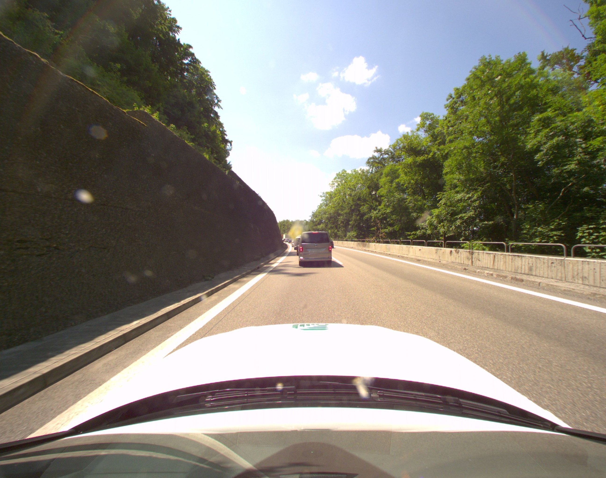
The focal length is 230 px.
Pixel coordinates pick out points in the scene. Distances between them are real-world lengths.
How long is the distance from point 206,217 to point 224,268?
7.46ft

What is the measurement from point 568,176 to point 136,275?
2032 cm

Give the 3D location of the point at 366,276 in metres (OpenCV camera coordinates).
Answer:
(2.32, 1.52, 8.88)

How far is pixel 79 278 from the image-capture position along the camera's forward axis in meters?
3.90

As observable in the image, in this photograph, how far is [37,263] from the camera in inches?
133

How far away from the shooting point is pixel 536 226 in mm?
11956

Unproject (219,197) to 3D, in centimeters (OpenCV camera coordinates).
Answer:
(-464, -209, 1201)

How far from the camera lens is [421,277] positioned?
27.9ft

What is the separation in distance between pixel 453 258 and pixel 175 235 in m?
12.8

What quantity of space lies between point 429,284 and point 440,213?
16.2 metres

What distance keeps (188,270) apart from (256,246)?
9.83 m

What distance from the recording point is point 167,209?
6.97 metres

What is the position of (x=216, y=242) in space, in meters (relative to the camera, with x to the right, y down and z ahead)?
(-3.94, 0.19, 9.82)

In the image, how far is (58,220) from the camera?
3.84 meters

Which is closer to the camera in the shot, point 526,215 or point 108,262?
point 108,262

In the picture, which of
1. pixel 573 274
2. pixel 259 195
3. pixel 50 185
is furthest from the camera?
pixel 259 195

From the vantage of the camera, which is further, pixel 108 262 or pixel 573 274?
pixel 573 274

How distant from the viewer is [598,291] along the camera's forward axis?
5.38m

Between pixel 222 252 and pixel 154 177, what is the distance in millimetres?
4135

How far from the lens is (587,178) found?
8.91 meters

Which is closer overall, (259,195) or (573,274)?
(573,274)

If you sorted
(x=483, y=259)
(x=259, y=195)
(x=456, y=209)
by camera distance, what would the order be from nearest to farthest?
(x=483, y=259) → (x=456, y=209) → (x=259, y=195)

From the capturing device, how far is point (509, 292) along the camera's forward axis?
6.08 m
